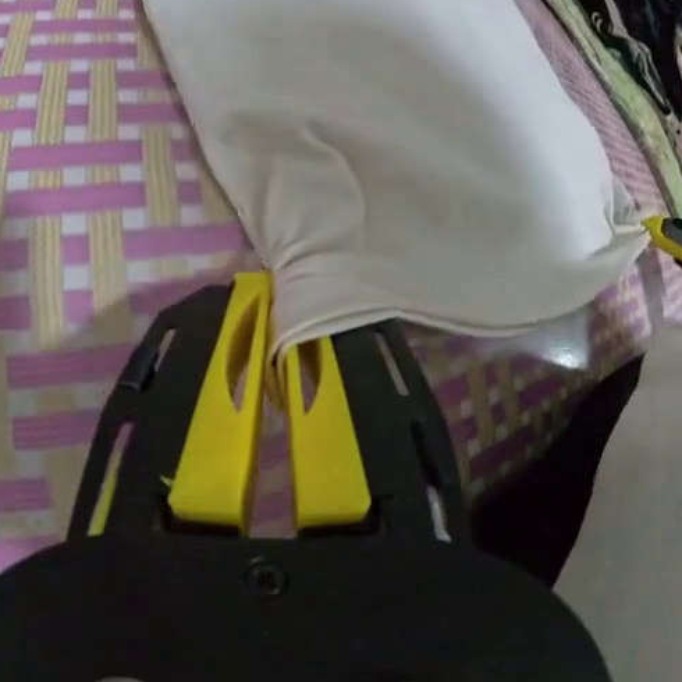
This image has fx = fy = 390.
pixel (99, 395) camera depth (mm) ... 129
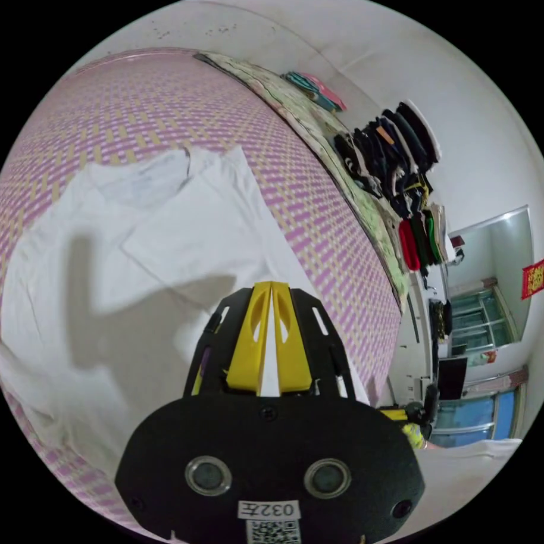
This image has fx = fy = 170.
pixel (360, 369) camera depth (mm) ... 301
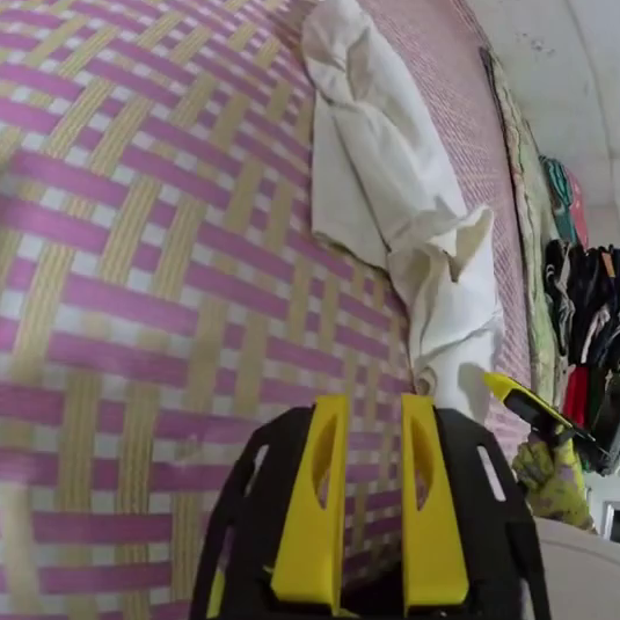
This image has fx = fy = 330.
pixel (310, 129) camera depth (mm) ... 244
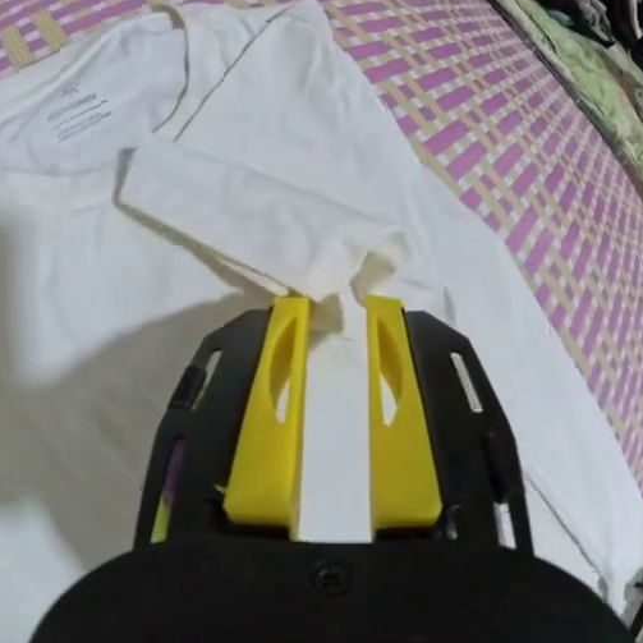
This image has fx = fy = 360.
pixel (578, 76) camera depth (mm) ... 373
